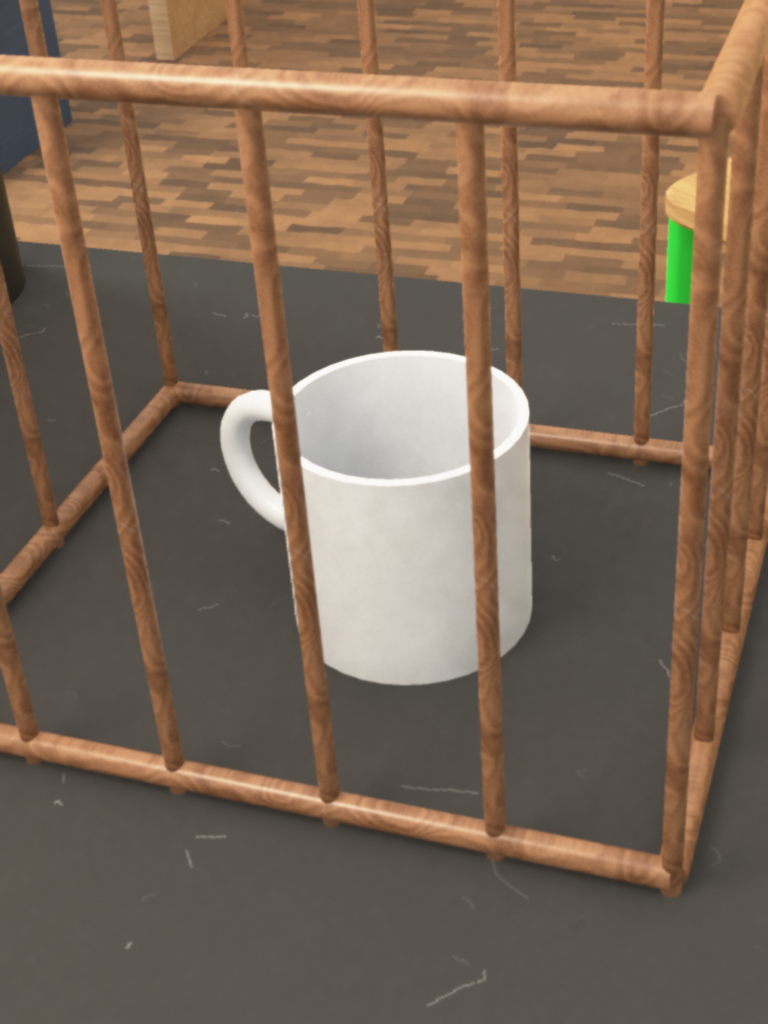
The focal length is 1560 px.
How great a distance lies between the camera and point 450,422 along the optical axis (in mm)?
519

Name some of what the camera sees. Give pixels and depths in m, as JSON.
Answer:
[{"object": "mug", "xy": [401, 527], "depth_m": 0.455}]

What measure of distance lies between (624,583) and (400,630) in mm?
90

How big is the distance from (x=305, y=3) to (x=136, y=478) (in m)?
3.352

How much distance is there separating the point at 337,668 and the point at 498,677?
115 millimetres

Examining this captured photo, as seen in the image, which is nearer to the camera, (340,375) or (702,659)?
(702,659)

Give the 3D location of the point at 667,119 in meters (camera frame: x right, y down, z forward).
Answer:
(0.053, -0.074, 0.293)

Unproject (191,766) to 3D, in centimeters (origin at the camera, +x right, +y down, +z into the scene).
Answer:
(-5.6, 7.4, 45.2)

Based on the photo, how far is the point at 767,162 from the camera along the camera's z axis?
397 millimetres

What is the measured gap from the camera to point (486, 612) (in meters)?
0.379

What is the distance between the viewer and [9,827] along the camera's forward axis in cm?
45.1

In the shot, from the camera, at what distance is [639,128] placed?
296 mm

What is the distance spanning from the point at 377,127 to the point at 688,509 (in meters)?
0.247

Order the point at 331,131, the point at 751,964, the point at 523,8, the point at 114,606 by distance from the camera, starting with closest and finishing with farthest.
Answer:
the point at 751,964 < the point at 114,606 < the point at 331,131 < the point at 523,8

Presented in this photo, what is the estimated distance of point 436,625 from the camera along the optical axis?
477 mm

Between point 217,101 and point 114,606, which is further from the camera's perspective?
point 114,606

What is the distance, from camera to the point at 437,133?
2.995m

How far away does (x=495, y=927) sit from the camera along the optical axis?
16.11 inches
